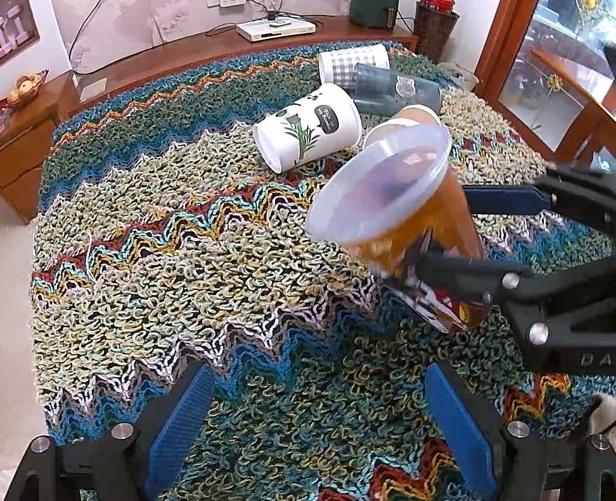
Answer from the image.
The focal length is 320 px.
> Next, the distance between the spot at column 263, row 130 and the spot at column 382, row 215. Use centimetres.
approximately 17.4 centimeters
> How much distance separates the camera from the spot at column 516, row 107 in centimetres?
approximately 156.0 centimeters
> What's the range from the camera to the spot at column 382, row 215 in centimetres?
approximately 12.8 centimeters
> The spot at column 437, row 216 is how far from the camera in centimetres?
approximately 13.1 centimeters
> what depth is the spot at column 85, row 123 at
Use centimetres.
approximately 36.9 centimeters
> What's the depth of the spot at column 80, row 431 in this frame in centimetres?
approximately 16.7 centimeters
> Is the spot at column 263, row 130 at a shallower depth than the spot at column 362, row 15?
yes
> I'd like to know the distance between the spot at column 437, row 216 and the spot at column 516, row 107. Use centimetres.
approximately 211.2 centimeters
